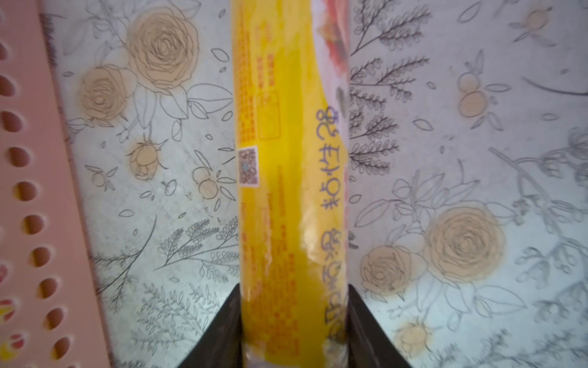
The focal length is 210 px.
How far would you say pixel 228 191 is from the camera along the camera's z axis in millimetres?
113

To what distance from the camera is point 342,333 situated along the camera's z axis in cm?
7.3

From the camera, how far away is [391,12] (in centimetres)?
10.0

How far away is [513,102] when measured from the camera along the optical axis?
100mm

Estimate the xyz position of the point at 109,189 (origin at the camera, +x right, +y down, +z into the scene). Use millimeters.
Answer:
(-103, 5, 118)

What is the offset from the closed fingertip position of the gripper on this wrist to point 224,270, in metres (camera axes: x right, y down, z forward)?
(-0.038, -0.003, 0.023)

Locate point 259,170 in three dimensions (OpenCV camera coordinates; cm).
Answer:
(-1.1, -0.3, 7.2)

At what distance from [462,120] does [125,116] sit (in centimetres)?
17.6

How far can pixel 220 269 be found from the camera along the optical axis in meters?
0.118

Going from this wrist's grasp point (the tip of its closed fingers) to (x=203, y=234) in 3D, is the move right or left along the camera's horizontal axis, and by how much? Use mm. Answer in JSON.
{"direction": "left", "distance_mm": 50}

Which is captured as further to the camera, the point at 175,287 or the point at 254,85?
the point at 175,287

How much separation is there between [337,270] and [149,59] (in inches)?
5.22

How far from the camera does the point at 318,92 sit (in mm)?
67

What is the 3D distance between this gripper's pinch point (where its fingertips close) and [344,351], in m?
0.030

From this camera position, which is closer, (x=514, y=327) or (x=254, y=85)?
(x=254, y=85)

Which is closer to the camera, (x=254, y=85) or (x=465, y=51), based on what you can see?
(x=254, y=85)

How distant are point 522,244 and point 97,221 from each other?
23.2 cm

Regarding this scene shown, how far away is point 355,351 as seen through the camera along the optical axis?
0.069m

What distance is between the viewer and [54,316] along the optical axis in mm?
101

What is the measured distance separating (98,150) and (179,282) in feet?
0.274

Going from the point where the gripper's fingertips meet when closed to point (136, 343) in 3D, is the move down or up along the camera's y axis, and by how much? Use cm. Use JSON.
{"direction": "down", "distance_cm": 4.2}

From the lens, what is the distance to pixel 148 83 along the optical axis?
0.362ft

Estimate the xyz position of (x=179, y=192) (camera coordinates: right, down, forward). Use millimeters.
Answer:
(-62, 6, 115)

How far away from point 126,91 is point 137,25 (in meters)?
0.032

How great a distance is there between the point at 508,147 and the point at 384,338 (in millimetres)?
107
